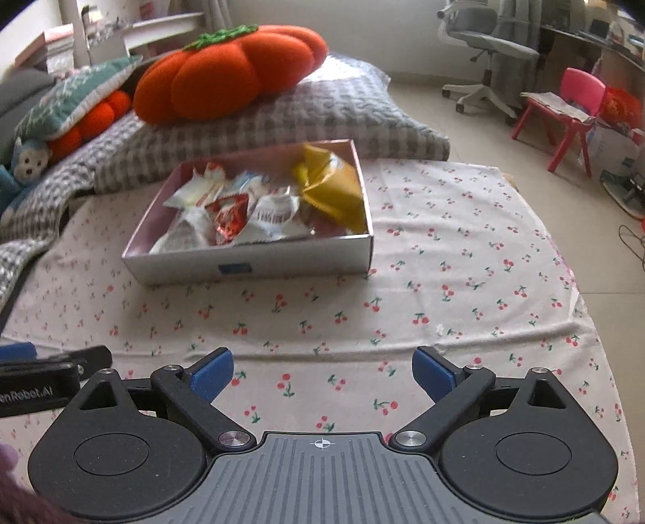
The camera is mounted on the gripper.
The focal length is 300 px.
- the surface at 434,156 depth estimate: 42.6 cm.
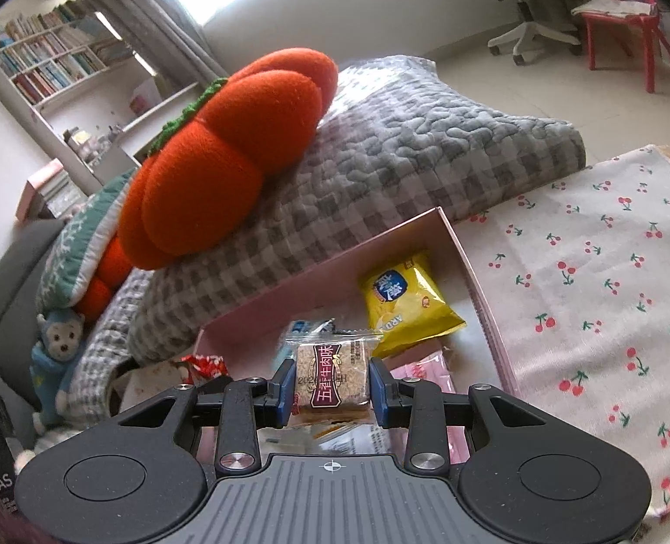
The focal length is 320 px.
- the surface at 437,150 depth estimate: 25.9 cm.
